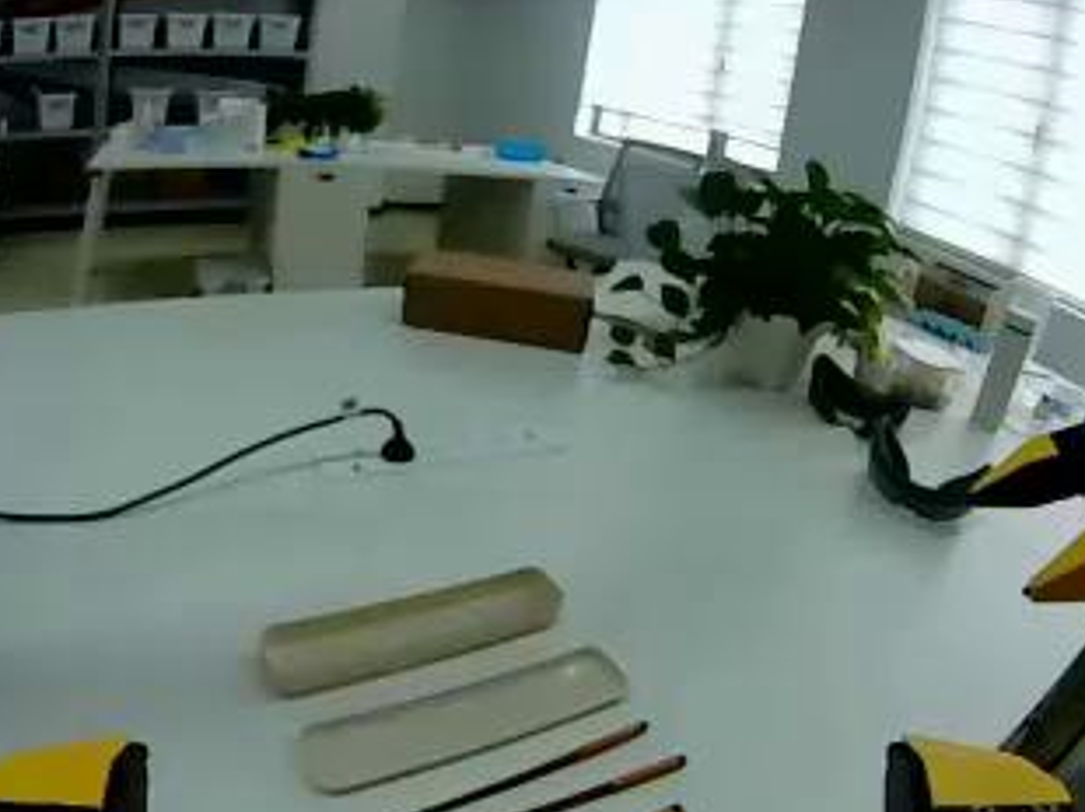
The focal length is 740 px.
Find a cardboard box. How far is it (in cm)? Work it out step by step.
Location: (484, 299)
Endpoints: (408, 284), (588, 313)
Apparent size = sqrt((588 - 408)^2 + (313 - 284)^2) = 182 px
Real size: about 28.9 cm
Distance = focal length * real size / apparent size = 740 * 28.9 / 182 = 117.5 cm
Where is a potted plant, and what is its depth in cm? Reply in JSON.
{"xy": [796, 267], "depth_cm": 108.0}
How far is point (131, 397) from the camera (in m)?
0.823
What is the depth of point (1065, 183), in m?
2.198
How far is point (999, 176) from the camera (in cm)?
244.6
